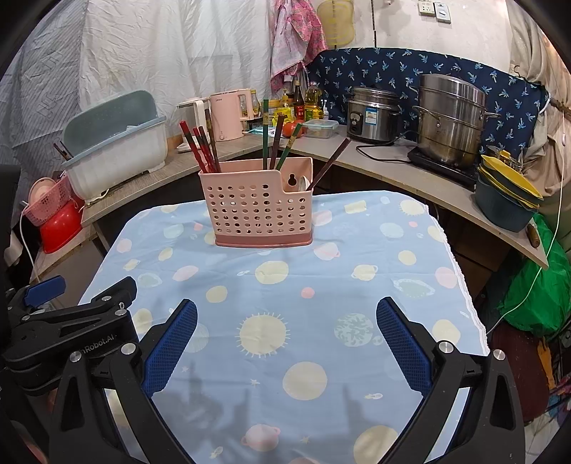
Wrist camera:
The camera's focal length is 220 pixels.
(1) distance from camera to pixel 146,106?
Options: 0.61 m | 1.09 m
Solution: 0.61 m
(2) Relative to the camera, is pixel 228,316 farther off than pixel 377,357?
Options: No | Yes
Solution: Yes
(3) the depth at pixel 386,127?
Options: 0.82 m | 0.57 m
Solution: 0.82 m
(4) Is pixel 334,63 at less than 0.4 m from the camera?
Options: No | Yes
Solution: No
